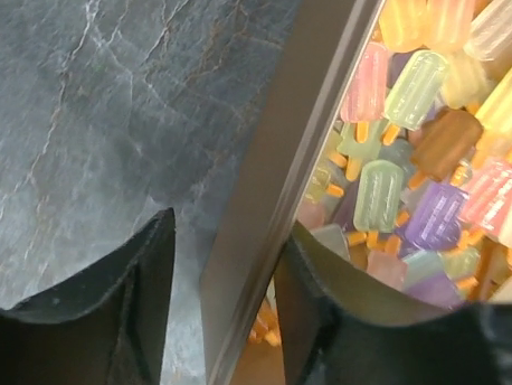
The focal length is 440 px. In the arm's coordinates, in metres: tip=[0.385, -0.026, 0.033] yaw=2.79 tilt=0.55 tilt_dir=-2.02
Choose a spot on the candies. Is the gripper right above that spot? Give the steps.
Candies: pixel (445, 116)
Going straight down, the gripper lands at: (220, 192)
Offset right in the picture: about 0.084 m
Offset up in the picture: about 0.029 m
Picture right, in the arm's axes = (cos(yaw), sin(yaw)) = (cos(2.79), sin(2.79)) = (-0.939, 0.344)
Picture up, in the arm's axes = (-sin(yaw), cos(yaw)) = (-0.344, -0.939)
Move = offset right * picture right + offset up * picture up = 0.084 * (-0.939, 0.344) + 0.029 * (-0.344, -0.939) = (-0.089, 0.002) m
Goal = tip + move = (0.385, -0.026) + (-0.089, 0.002) = (0.296, -0.024) m
Distance to move = sqrt((-0.089)^2 + 0.002^2) = 0.089 m
Lined up (within 0.02 m)? 0.089 >= 0.02, so no
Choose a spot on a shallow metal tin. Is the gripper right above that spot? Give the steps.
Shallow metal tin: pixel (311, 116)
Going straight down, the gripper lands at: (220, 192)
Offset right in the picture: about 0.021 m
Offset up in the picture: about 0.042 m
Picture right, in the arm's axes = (cos(yaw), sin(yaw)) = (cos(2.79), sin(2.79)) = (-0.939, 0.344)
Picture up, in the arm's axes = (-sin(yaw), cos(yaw)) = (-0.344, -0.939)
Move = offset right * picture right + offset up * picture up = 0.021 * (-0.939, 0.344) + 0.042 * (-0.344, -0.939) = (-0.034, -0.032) m
Goal = tip + move = (0.385, -0.026) + (-0.034, -0.032) = (0.351, -0.058) m
Distance to move = sqrt((-0.034)^2 + (-0.032)^2) = 0.047 m
Lined up (within 0.02 m)? 0.047 >= 0.02, so no
